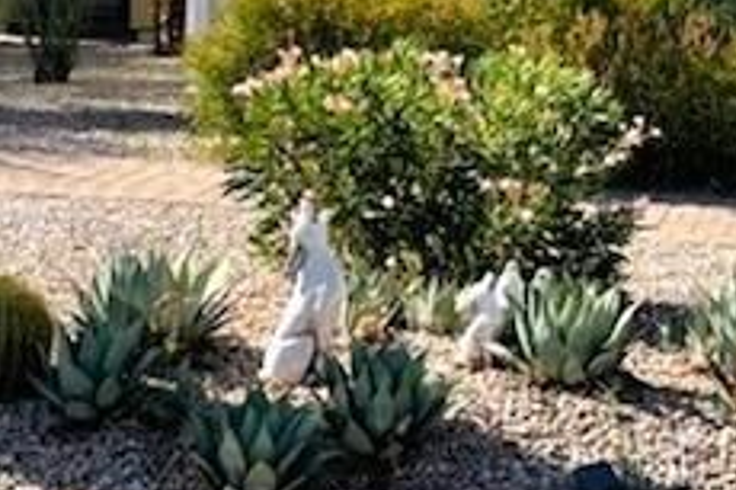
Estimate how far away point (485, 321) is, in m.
5.377
